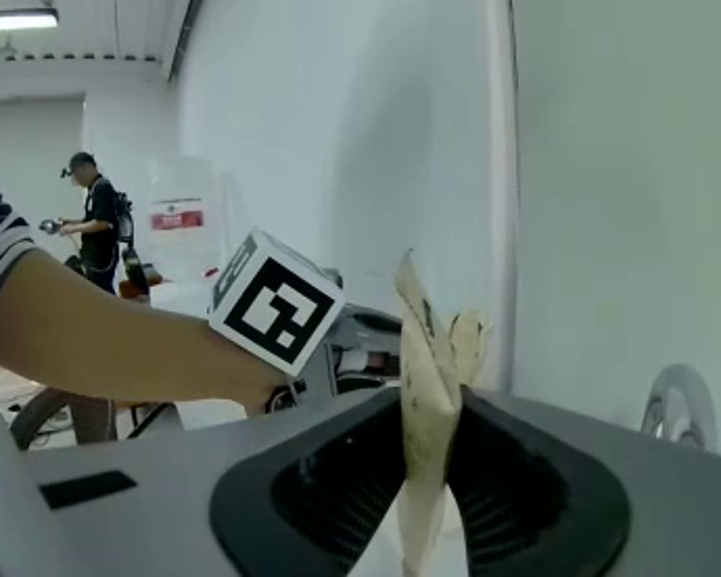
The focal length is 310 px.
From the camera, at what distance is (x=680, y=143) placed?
0.214 meters

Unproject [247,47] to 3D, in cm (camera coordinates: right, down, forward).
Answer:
(-40.0, -74.5, 83.3)

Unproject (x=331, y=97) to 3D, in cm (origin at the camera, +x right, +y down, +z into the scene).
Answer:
(-6.1, -31.9, 47.9)

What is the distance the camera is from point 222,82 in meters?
1.124

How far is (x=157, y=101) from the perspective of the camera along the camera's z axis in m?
3.015

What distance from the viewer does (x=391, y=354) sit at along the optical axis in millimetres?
249

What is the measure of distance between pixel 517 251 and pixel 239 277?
385 millimetres

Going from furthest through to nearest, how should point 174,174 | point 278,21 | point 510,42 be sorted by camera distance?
point 174,174
point 278,21
point 510,42

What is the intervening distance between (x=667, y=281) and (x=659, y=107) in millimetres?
211

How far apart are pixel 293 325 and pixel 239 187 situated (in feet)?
3.096

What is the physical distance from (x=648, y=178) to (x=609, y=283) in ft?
0.467

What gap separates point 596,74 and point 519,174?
177 millimetres

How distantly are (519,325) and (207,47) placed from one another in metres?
2.039

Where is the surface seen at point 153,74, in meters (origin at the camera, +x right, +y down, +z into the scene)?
(-2.505, -2.280, 2.910)

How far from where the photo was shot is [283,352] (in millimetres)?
217

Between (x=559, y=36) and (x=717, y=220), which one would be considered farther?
(x=559, y=36)

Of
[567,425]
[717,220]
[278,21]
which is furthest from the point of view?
[278,21]

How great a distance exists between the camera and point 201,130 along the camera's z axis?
1.584 meters

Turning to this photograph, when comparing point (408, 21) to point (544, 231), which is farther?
point (544, 231)

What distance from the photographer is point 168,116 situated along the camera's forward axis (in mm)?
3105

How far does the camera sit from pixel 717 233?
0.206m

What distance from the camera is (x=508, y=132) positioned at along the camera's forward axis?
0.389 metres

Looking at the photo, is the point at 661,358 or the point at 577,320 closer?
the point at 661,358
